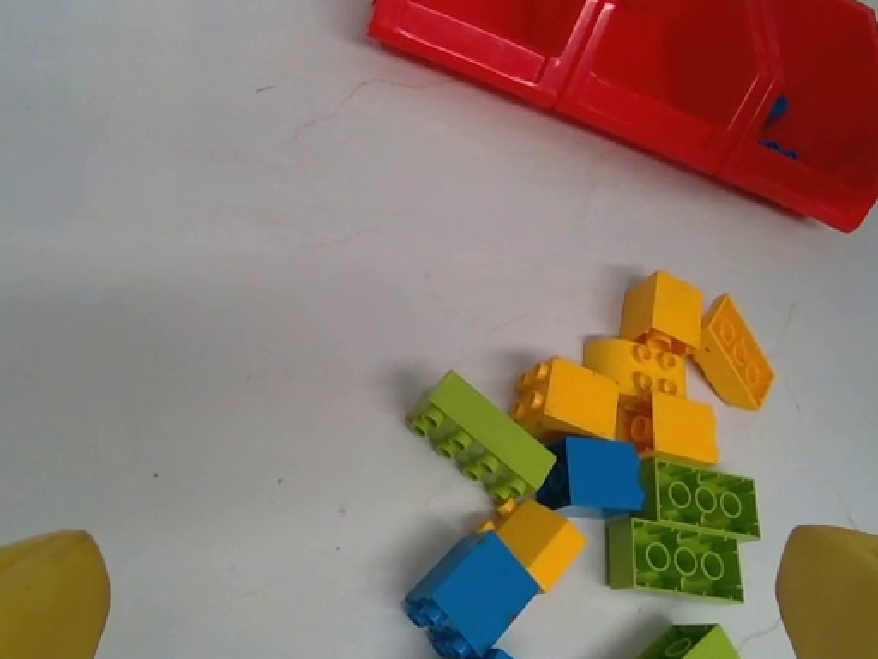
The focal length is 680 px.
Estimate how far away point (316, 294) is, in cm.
33.0
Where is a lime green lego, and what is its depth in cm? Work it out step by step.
Pixel: (662, 558)
Endpoints: (671, 593), (679, 528)
Apparent size = √((679 - 671)² + (593 - 528)²) = 65 px
Real size ≈ 3.0 cm
Depth = focal length · real size / apparent size = 680 · 3.0 / 65 = 31.4 cm
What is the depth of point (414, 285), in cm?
35.3
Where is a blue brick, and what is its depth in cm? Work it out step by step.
Pixel: (472, 596)
Endpoints: (431, 639), (513, 556)
Apparent size = √((513 - 431)² + (639 - 556)²) = 117 px
Real size ≈ 4.8 cm
Depth = focal length · real size / apparent size = 680 · 4.8 / 117 = 27.9 cm
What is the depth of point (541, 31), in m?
0.439
